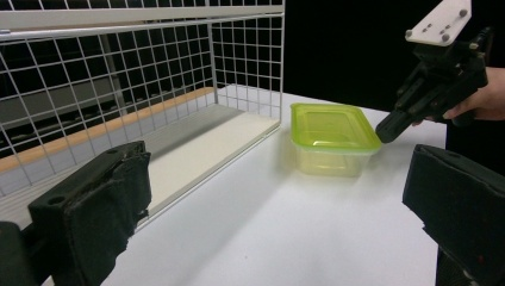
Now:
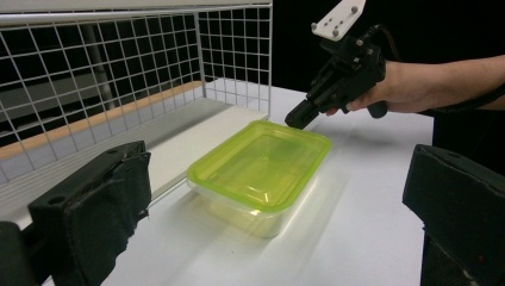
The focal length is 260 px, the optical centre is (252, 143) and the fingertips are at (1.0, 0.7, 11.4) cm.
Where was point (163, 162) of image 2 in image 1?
[177, 168]
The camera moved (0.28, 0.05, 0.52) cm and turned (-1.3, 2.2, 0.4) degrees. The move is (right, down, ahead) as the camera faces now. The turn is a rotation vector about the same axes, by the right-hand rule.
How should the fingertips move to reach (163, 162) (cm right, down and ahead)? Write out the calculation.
Same point in image 1: (177, 168)
Lens distortion: small
Without the rotation = (177, 168) rotated by (1.3, -2.2, -0.4) degrees = (166, 163)
Disparity in x = 166 - 163 = 3 px, too small to triangulate
Estimated depth ≈ 33.0 cm
Right of the camera = (x - centre x) × depth / focal length = (163 - 252) × 33.0 / 260 = -11.3 cm
Down from the camera = (y - centre y) × depth / focal length = (162 - 143) × 33.0 / 260 = 2.4 cm
Offset = (right, down, depth) - fingertips = (-11.3, 2.4, 33.0) - (1.0, 0.7, 11.4) = (-12.3, 1.7, 21.6) cm
Between the fingers? no
